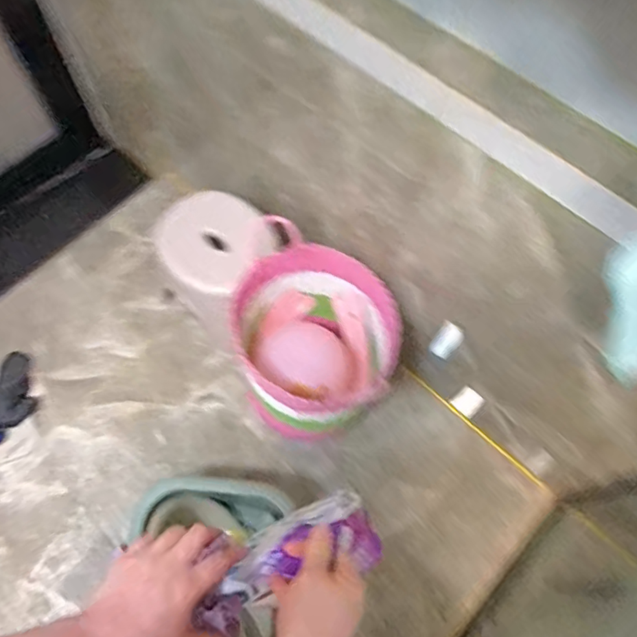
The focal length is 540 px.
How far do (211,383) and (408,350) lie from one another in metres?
0.51

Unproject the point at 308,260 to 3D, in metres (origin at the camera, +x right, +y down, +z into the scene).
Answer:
(-0.023, -0.130, 1.215)

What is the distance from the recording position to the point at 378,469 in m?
1.33

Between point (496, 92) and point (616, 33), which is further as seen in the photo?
point (496, 92)

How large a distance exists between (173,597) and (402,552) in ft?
3.20

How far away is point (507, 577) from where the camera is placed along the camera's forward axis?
1.21 metres

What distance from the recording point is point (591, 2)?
573 millimetres

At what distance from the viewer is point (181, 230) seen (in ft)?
4.20

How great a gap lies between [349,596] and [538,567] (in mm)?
951

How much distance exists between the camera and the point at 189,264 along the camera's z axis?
128.9 centimetres

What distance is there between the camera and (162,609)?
0.41 meters

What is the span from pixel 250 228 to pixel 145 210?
1.885 feet

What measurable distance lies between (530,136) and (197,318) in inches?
38.90

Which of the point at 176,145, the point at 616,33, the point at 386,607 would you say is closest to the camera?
the point at 616,33

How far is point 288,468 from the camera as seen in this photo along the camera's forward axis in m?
1.28

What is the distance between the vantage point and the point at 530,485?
4.240 ft

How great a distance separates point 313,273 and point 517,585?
0.83m

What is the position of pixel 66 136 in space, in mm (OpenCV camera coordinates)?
(-751, -541, 1604)

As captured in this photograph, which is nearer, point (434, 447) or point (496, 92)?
point (496, 92)

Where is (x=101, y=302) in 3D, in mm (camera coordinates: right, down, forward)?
(-605, -45, 1494)

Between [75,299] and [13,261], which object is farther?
[13,261]

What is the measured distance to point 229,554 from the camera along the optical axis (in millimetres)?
471

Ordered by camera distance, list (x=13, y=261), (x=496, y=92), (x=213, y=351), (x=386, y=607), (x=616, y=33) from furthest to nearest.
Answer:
1. (x=13, y=261)
2. (x=213, y=351)
3. (x=386, y=607)
4. (x=496, y=92)
5. (x=616, y=33)
